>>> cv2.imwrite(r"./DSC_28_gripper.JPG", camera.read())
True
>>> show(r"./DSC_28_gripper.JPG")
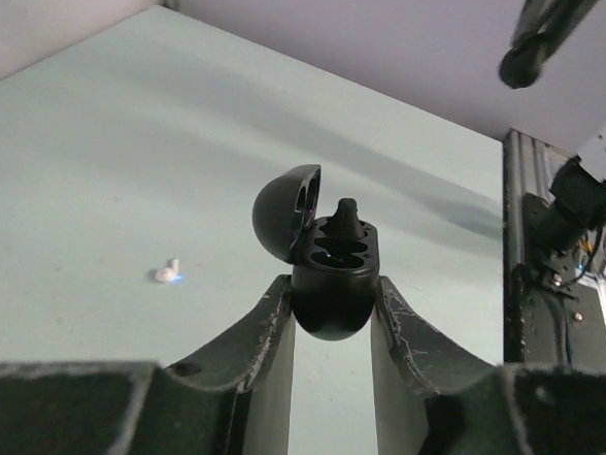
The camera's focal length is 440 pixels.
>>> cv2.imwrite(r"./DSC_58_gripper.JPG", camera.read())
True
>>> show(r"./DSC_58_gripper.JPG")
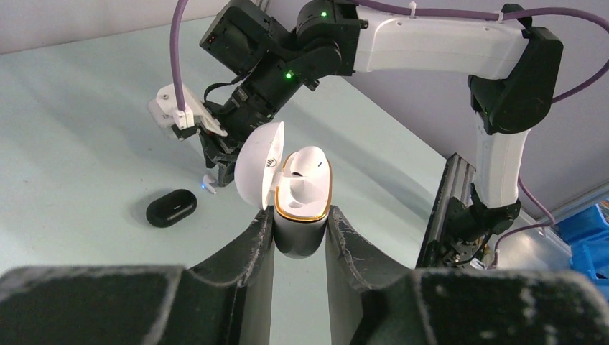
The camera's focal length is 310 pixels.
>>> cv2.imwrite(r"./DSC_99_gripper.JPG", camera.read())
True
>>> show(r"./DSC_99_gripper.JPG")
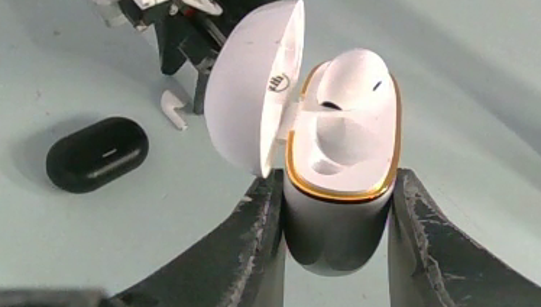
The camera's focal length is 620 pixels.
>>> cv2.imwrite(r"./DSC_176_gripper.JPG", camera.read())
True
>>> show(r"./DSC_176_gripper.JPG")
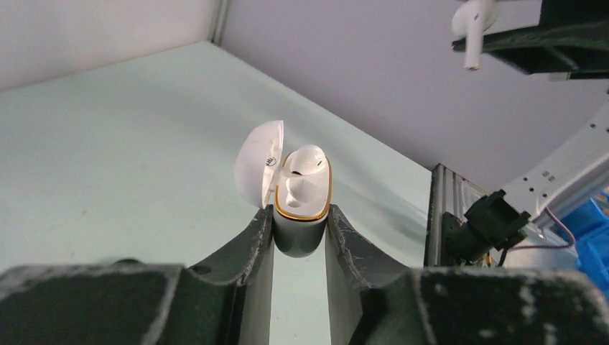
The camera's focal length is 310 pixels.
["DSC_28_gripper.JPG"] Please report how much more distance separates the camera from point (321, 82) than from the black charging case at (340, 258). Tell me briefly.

That's about 68.4 centimetres.

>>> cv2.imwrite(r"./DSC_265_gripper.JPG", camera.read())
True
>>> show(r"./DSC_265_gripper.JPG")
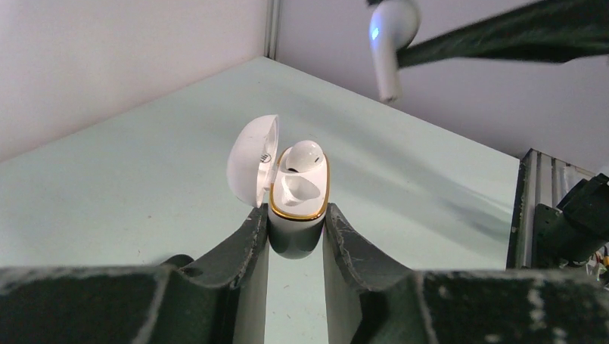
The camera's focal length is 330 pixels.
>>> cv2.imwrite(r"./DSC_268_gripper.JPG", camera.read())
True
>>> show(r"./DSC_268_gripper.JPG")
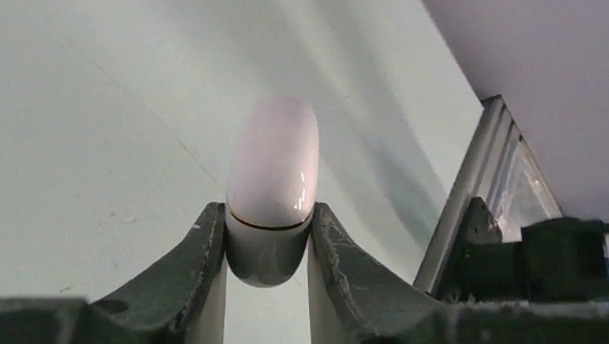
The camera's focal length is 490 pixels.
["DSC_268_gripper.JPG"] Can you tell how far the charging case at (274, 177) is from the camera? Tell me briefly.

Looks like 12.1 centimetres.

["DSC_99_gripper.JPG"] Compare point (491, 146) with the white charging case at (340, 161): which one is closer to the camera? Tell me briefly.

The white charging case at (340, 161), it seems.

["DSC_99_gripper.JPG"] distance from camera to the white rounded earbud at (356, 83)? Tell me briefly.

13.5 centimetres.

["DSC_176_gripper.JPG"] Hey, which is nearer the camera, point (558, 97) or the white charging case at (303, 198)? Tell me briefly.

The white charging case at (303, 198) is the nearer one.

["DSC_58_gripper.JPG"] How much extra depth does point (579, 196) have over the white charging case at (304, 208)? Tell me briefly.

Point (579, 196) is farther by 68.0 centimetres.

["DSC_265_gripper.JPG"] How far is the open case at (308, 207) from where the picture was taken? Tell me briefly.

It's 12.1 centimetres away.

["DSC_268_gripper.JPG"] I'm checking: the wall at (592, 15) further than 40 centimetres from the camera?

Yes.

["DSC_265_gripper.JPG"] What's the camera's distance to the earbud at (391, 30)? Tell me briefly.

Approximately 9.5 centimetres.

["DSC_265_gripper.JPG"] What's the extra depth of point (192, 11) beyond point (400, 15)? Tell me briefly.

The gap is 58.0 centimetres.

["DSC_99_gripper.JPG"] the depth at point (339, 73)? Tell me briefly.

13.6 centimetres.

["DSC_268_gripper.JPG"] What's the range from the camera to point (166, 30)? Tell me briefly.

It's 34.3 centimetres away.

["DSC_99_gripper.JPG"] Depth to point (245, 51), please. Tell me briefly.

About 12.2 centimetres from the camera.

